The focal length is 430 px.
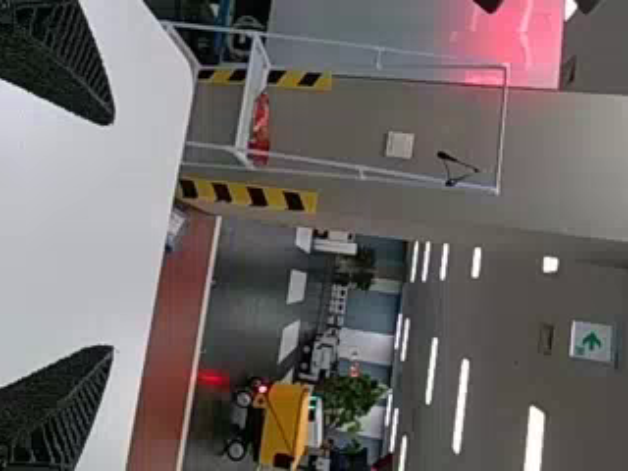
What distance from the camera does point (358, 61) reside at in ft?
7.141

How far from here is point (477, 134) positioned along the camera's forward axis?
204.4 centimetres

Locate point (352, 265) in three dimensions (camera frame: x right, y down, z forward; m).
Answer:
(1.272, 1.032, 14.617)

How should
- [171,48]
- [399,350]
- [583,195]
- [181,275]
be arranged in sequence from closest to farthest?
[171,48] < [583,195] < [181,275] < [399,350]

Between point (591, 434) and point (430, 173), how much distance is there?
2203mm

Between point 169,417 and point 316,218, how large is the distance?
5.511ft

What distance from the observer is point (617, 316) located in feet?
9.214

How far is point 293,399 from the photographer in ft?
13.766

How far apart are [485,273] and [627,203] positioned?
4067 millimetres

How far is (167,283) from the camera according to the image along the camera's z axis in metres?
2.484

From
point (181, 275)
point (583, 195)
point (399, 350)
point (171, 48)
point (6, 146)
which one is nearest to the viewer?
point (6, 146)

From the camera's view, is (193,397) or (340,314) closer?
(193,397)

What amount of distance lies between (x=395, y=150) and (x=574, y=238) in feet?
2.959

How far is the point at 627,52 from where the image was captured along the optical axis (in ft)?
10.391

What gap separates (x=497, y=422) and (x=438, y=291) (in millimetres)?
4428

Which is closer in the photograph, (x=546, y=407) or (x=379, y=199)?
(x=379, y=199)

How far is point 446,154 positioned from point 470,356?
473.7cm

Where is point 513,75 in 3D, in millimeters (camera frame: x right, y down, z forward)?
(961, -777, 2115)

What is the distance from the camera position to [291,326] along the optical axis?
7.445m

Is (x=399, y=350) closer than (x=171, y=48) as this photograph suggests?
No

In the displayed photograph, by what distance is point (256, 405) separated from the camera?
13.458 ft

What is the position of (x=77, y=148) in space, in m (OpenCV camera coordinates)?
(-0.205, -0.076, 0.354)

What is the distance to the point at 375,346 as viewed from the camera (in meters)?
14.650
